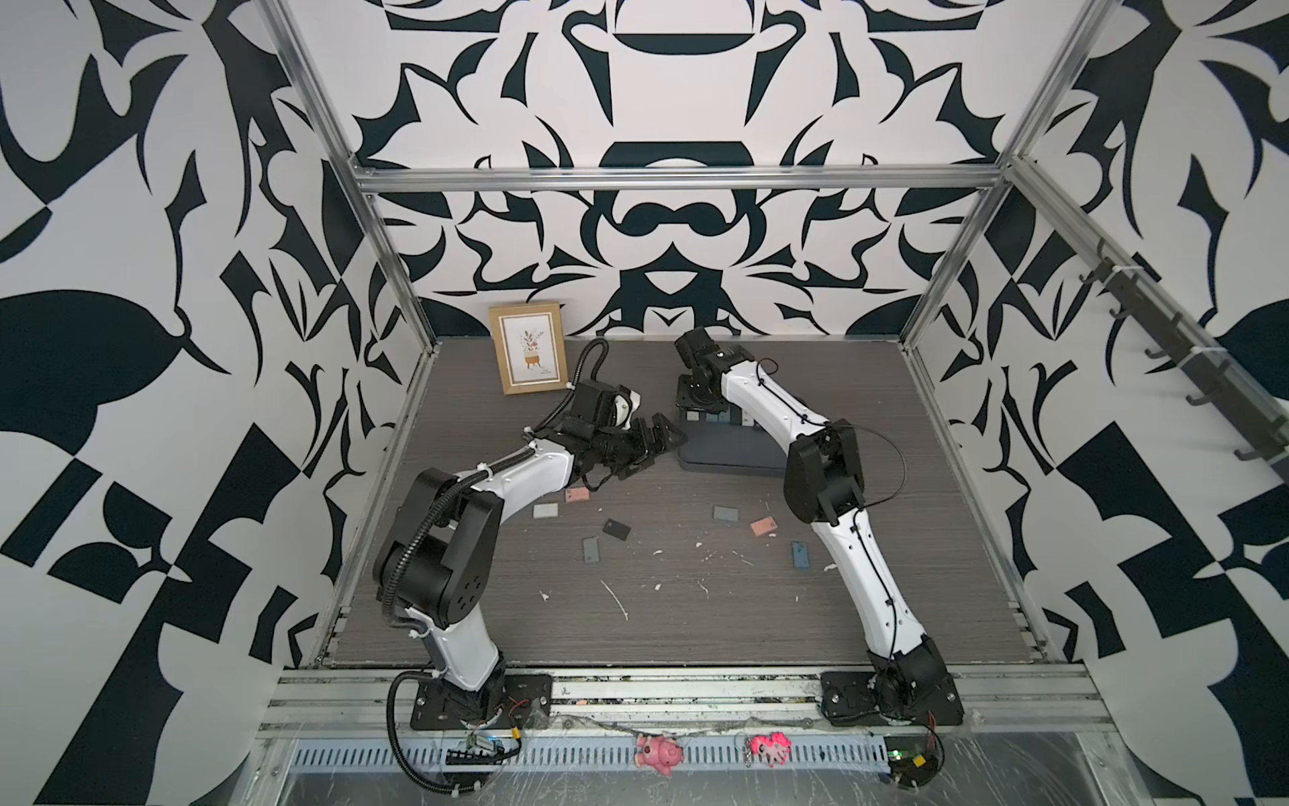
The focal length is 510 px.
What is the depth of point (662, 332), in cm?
125.3
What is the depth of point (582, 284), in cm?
114.2
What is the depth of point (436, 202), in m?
0.995
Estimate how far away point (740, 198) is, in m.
0.998
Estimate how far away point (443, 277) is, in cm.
112.6
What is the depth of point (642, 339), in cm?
126.7
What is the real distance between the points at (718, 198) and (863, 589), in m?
0.736
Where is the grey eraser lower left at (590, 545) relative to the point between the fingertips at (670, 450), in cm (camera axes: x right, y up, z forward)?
-14.1, -16.9, 0.1
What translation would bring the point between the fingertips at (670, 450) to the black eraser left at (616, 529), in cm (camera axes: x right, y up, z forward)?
-9.7, -14.8, 3.1
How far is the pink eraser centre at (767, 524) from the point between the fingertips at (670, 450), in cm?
22.7
